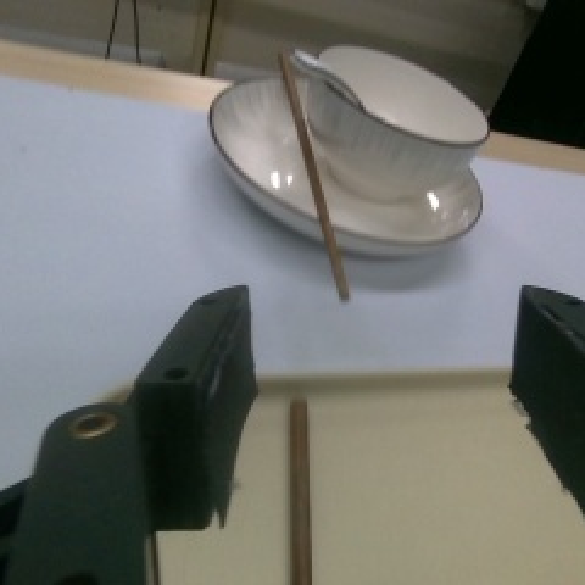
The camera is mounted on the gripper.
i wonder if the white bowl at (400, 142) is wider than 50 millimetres yes
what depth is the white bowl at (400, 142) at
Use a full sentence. From the lens, the white bowl at (400, 142) is about 284 millimetres away.
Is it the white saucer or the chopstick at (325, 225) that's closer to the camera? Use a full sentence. Comparing the white saucer and the chopstick at (325, 225), the smaller distance from the camera belongs to the chopstick.
